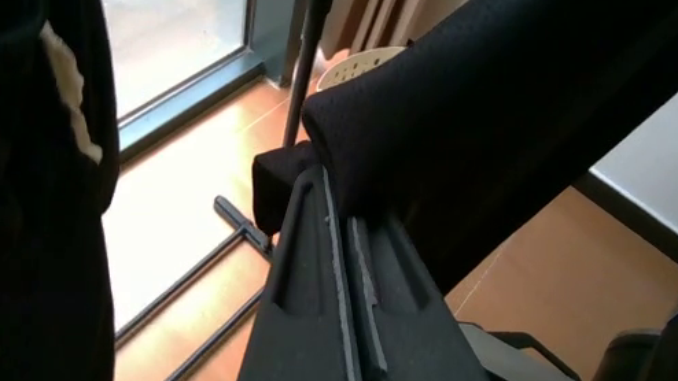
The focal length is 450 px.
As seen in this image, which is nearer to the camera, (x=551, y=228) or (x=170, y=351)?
(x=170, y=351)

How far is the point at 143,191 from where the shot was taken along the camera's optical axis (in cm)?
120.4

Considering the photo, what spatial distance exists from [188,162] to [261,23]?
491mm

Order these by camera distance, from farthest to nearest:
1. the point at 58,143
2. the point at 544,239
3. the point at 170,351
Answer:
the point at 544,239 → the point at 170,351 → the point at 58,143

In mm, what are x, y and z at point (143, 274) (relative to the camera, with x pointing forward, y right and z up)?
(1089, -500, -215)

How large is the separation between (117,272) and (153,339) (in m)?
0.200

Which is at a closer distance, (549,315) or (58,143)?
(58,143)

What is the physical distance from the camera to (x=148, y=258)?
111.5 cm

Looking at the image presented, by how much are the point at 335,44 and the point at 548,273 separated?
0.994 meters

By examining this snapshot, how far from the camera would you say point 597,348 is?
4.262 ft

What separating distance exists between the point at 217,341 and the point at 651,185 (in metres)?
1.355

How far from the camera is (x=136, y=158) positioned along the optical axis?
1.249m

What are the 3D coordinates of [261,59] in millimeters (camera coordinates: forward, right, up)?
(1490, -265, 444)

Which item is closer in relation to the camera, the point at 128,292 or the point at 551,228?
the point at 128,292

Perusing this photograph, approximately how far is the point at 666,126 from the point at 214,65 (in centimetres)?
132.9

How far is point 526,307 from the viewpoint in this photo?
131.2cm

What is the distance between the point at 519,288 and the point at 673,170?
559mm

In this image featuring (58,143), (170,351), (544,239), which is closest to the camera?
(58,143)

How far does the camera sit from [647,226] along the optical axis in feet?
4.977

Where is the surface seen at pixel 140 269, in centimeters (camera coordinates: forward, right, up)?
(109.5, -51.0, -20.2)

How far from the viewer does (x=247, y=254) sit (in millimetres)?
1191

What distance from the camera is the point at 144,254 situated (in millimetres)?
1116

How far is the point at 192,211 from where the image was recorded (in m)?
1.211
